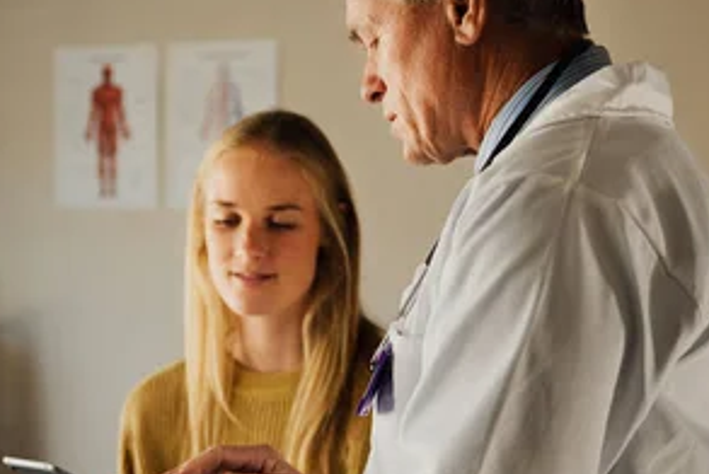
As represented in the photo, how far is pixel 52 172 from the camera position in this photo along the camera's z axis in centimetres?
332

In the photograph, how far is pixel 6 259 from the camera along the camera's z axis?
336 centimetres

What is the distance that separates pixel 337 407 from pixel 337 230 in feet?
0.76

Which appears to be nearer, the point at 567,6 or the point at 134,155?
the point at 567,6

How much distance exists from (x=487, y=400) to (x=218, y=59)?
2413 millimetres

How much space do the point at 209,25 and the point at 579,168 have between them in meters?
2.40

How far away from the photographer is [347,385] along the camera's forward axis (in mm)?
1713

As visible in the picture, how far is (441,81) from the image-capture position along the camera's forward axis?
104 cm

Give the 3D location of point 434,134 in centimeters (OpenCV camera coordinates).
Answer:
(6, -8, 106)

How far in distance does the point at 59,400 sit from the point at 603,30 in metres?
1.57

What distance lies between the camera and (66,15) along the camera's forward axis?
3.32 m

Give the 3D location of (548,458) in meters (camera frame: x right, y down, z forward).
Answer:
(0.12, 0.14, 0.86)

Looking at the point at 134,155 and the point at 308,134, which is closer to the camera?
the point at 308,134

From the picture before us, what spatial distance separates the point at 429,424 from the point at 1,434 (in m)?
2.68

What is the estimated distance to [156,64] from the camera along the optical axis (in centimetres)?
324

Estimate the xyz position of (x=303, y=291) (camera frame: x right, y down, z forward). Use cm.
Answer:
(-7, 7, 174)

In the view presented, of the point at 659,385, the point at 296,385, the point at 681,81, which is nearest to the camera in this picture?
the point at 659,385

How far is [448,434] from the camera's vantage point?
0.87 metres

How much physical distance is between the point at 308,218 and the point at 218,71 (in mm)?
1511

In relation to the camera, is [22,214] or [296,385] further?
[22,214]

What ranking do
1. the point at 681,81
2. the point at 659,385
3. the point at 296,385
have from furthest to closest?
the point at 681,81, the point at 296,385, the point at 659,385

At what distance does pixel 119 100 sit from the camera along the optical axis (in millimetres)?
3259

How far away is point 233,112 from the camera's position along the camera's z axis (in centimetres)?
317
